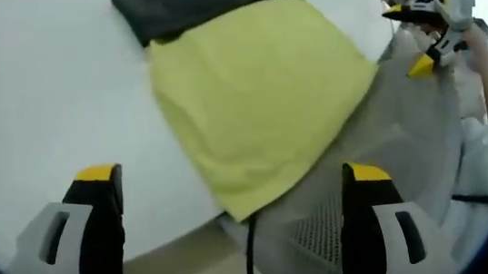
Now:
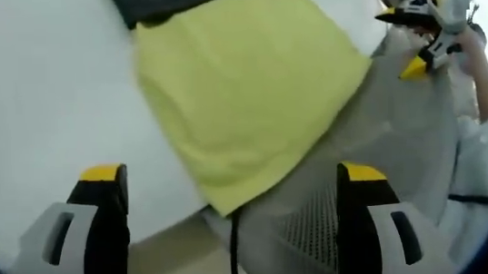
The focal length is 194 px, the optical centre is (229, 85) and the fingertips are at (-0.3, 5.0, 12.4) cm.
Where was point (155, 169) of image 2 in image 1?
[172, 179]
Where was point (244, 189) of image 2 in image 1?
[257, 195]
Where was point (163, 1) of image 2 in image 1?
[172, 18]
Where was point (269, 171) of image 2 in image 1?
[281, 178]
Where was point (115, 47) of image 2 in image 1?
[130, 64]
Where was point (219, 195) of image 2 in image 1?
[234, 202]
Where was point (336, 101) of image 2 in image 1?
[344, 108]
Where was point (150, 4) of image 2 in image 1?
[161, 21]
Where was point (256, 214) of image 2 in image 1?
[271, 220]
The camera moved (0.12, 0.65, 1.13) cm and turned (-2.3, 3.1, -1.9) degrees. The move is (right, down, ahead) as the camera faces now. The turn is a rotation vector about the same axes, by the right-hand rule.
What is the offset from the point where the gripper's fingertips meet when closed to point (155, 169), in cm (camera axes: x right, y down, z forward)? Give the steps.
Same point in image 1: (172, 179)
Lens distortion: too large to triangulate
Depth by eye ≈ 16.1 cm
Right of the camera ≈ -7.0 cm
Down from the camera ≈ 8.0 cm
Offset = (right, down, depth) - fingertips = (-7.0, 8.0, 16.1) - (-0.3, 5.0, 12.4) = (-6.7, 3.0, 3.7) cm
If I closed now, would that point be between the fingertips? no
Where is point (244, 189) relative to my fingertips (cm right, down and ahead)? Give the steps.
Same point in image 1: (257, 195)
Lens distortion: too large to triangulate
Depth by eye ≈ 16.8 cm
Right of the camera ≈ 1.4 cm
Down from the camera ≈ 10.1 cm
Offset = (right, down, depth) - fingertips = (1.4, 10.1, 16.8) - (-0.3, 5.0, 12.4) = (1.7, 5.1, 4.4) cm
If I closed now, would that point be between the fingertips? no
